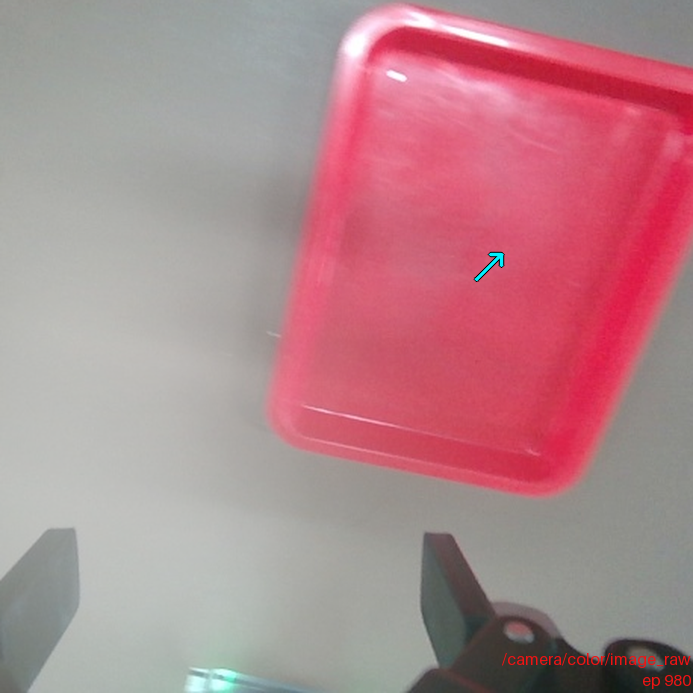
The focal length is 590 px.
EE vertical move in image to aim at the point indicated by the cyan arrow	up
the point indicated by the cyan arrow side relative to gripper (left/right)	right
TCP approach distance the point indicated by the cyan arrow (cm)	29.2
